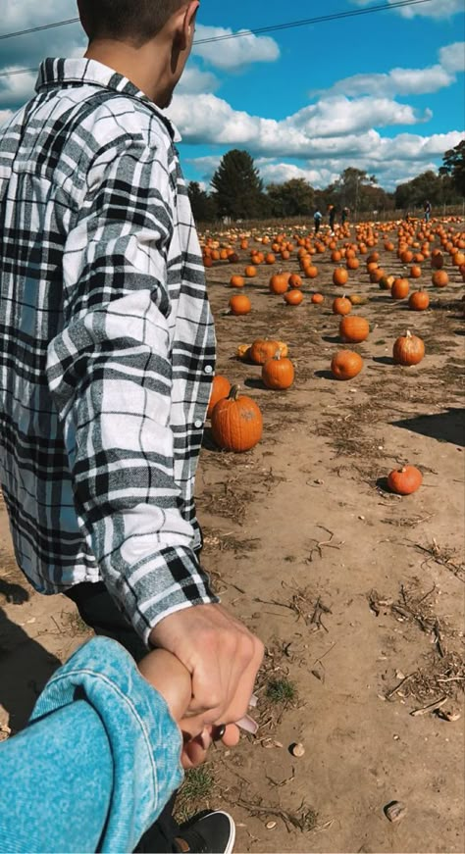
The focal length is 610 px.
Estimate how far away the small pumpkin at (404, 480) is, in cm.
490.2
